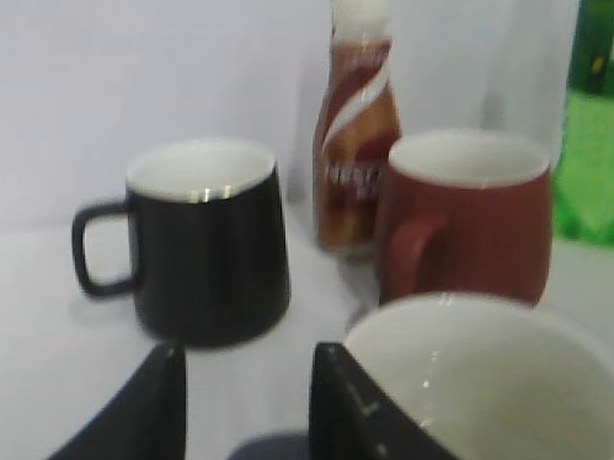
Starting at the cup and applying the offset to the handle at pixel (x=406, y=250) twice, on which side of the handle do you land, left or right?

right

In a mirror-image copy of the picture, is the cup farther left than the handle?

no

